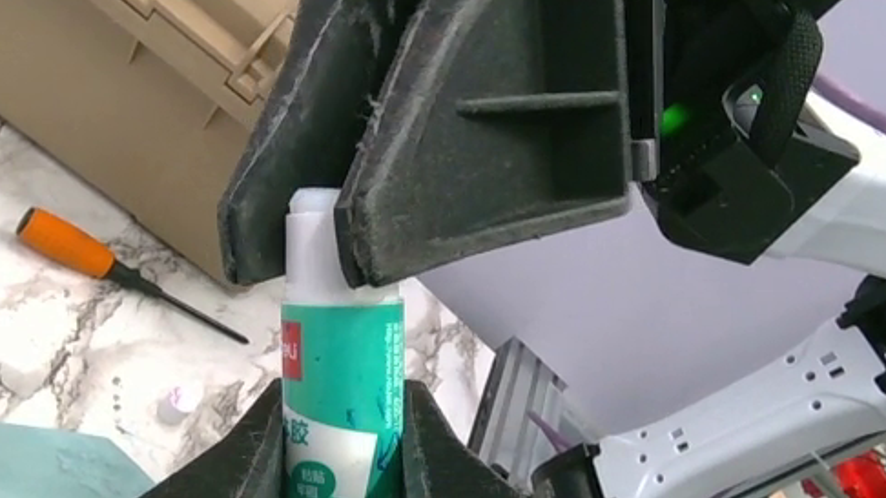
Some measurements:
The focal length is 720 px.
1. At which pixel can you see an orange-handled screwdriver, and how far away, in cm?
<70, 243>, 49 cm
